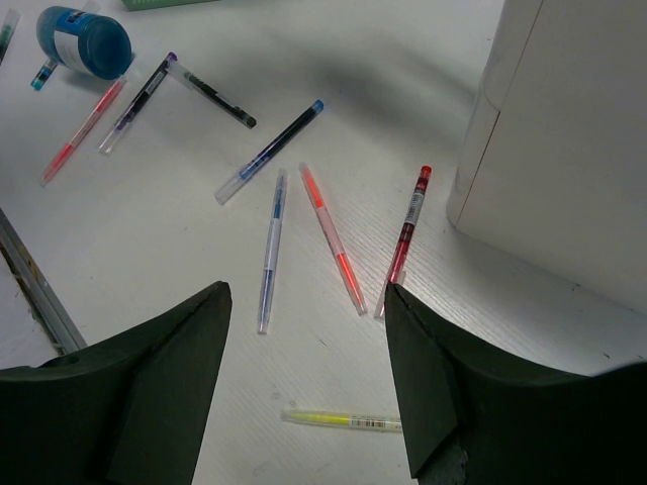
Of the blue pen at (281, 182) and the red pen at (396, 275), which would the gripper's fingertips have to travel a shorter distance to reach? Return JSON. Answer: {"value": "red pen"}
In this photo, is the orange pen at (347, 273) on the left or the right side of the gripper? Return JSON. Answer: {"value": "right"}
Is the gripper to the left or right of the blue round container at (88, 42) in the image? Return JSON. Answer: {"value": "right"}
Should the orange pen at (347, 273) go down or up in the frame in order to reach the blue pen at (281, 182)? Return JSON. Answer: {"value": "up"}
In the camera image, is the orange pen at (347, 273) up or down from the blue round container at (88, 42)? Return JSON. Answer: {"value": "down"}
